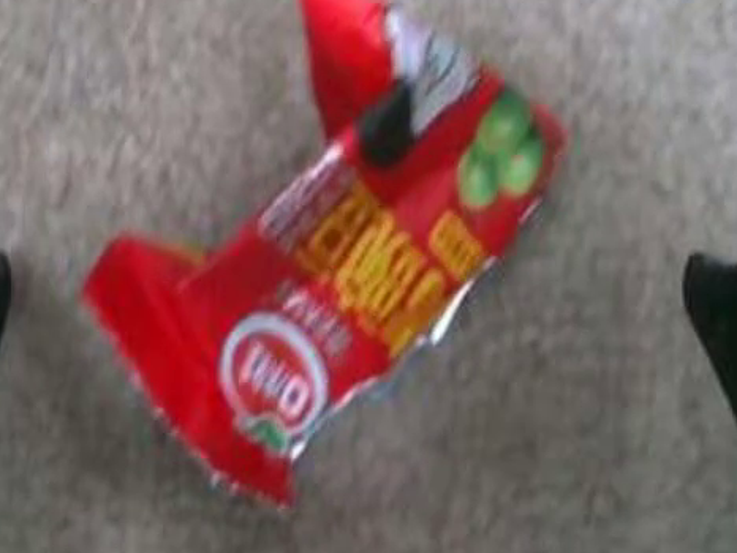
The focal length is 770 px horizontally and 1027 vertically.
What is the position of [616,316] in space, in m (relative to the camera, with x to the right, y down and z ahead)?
(0.045, 0.005, 0.146)

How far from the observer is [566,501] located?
14.0 cm

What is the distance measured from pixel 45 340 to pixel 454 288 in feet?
0.227

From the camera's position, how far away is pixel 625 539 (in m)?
0.142

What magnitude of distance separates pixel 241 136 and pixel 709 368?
9.1 centimetres

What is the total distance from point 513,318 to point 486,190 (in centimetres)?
2.2

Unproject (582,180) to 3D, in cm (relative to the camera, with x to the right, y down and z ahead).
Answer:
(3.9, -1.3, 14.8)

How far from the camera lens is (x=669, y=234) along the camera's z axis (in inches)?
5.94

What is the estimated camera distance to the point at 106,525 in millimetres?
123

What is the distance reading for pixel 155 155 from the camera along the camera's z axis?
132 millimetres

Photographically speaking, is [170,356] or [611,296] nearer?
[170,356]

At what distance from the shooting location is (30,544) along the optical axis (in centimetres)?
12.0

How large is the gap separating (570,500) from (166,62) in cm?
9.2

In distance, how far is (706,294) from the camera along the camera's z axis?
0.124 m

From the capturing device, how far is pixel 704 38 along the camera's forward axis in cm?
15.7

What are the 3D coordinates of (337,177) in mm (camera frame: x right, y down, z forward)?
(-5, -11, 118)

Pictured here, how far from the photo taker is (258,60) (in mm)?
138

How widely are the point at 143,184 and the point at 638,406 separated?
0.094m

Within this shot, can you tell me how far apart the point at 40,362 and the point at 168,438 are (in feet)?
0.077
